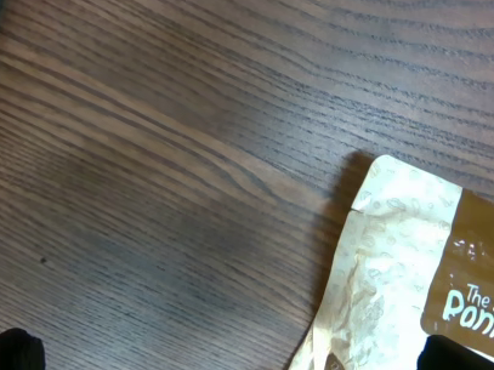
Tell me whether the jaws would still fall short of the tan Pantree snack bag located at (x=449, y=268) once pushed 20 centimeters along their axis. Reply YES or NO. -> NO
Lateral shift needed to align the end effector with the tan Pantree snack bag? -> right 9.9 centimeters
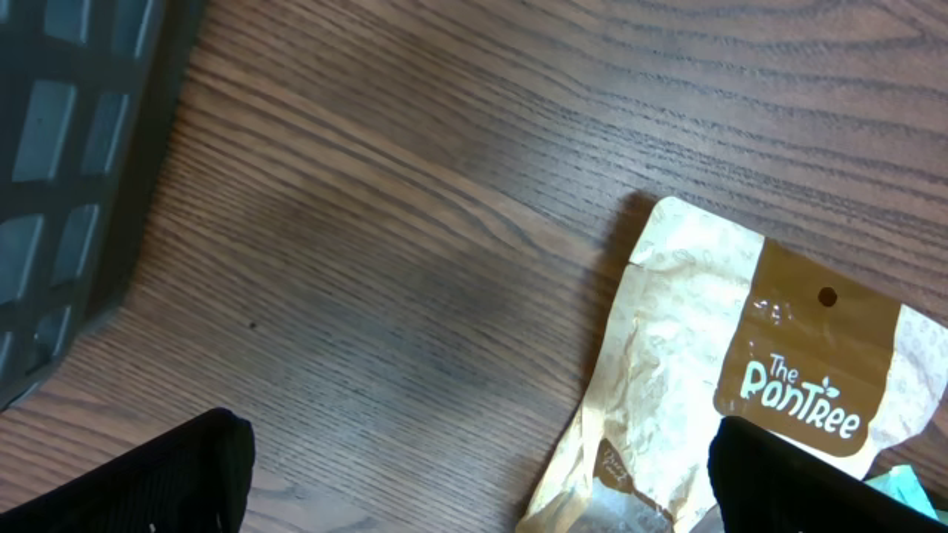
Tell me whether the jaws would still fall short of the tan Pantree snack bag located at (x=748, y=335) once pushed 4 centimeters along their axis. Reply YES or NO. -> YES
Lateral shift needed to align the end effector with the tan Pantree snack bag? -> right 9.9 centimeters
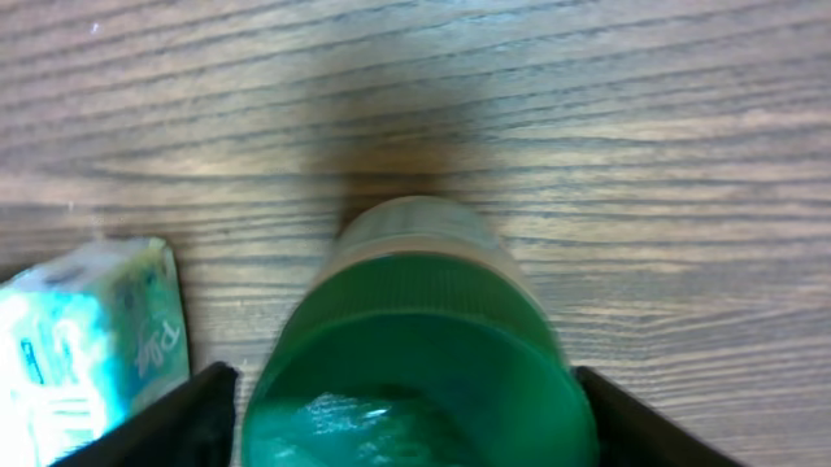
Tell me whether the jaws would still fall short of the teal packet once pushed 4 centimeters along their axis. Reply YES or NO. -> NO
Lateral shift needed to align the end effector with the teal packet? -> left 8.6 centimeters
